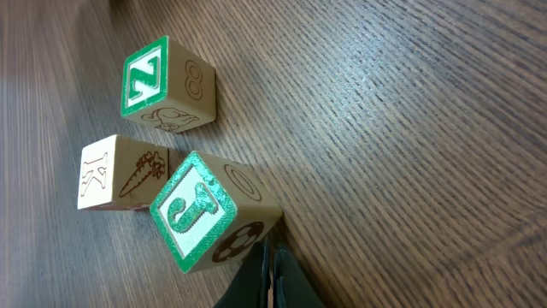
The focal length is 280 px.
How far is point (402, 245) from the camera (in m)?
0.085
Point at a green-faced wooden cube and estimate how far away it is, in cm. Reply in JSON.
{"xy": [167, 86], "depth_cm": 11.0}
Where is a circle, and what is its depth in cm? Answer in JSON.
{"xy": [240, 180], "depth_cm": 9.9}
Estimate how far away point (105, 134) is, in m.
0.181
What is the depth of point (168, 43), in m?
0.115
